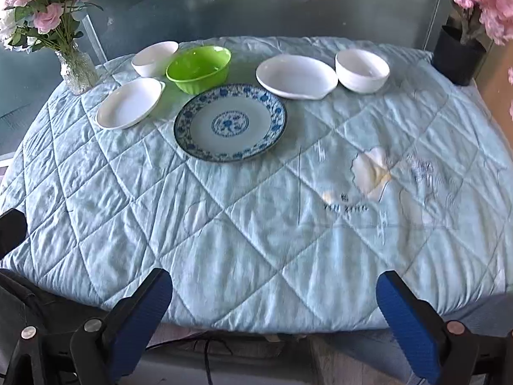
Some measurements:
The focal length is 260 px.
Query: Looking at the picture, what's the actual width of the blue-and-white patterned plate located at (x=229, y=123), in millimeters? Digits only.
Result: 178
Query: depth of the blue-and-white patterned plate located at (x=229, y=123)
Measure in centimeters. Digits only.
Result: 39.9
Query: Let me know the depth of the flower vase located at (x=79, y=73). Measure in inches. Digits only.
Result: 18.7
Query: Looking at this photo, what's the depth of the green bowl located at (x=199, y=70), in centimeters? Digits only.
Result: 47.0
